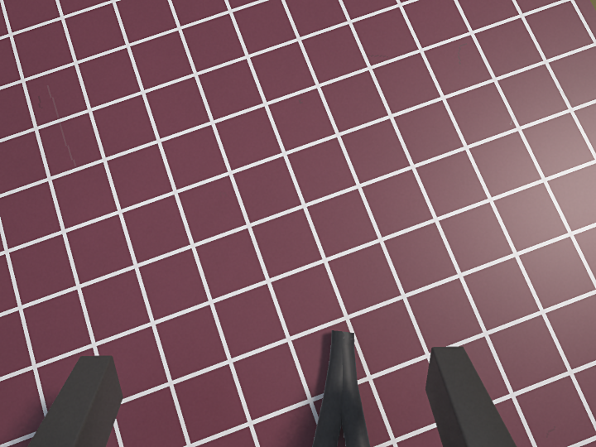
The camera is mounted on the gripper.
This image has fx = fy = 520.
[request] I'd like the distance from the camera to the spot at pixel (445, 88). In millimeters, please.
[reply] 161 millimeters.
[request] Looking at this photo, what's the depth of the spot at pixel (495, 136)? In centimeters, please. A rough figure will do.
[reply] 16 centimeters.
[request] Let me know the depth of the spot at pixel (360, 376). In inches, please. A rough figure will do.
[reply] 6 inches.
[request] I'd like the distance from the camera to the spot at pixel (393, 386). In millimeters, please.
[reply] 142 millimeters.
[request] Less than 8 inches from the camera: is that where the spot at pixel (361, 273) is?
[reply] Yes.
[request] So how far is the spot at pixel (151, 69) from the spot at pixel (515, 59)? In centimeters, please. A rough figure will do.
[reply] 12 centimeters.
